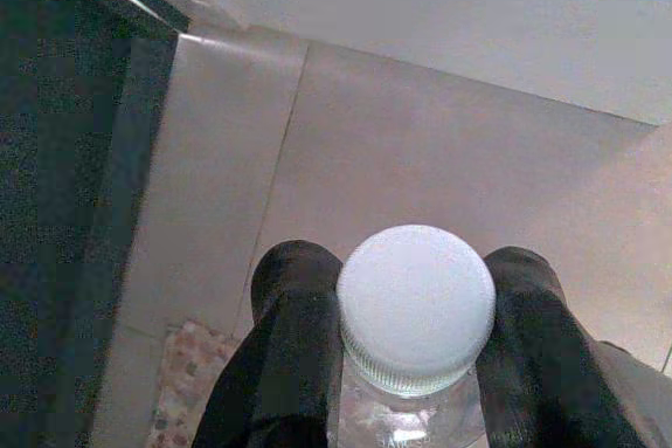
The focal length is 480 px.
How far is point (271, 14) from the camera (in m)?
0.598
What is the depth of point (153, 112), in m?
0.691
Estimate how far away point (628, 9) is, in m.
0.334
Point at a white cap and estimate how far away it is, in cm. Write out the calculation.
Location: (416, 294)
Endpoints: (408, 226), (427, 393)
Span in pixels = √((427 − 408)² + (393 − 226)²) = 168 px
True span ≈ 3.0 cm
Distance from the camera = focal length × true span ÷ span in pixels = 480 × 3.0 ÷ 168 = 8.6 cm
